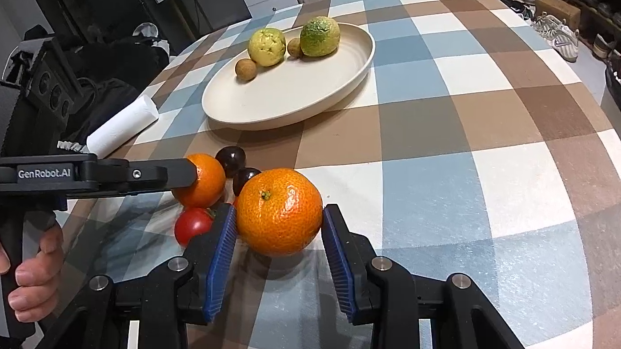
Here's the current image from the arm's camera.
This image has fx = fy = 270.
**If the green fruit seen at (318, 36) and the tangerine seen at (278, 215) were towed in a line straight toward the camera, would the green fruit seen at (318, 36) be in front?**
no

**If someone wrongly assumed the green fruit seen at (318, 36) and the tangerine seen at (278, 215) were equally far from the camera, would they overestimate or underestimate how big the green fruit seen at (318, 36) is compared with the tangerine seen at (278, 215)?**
underestimate

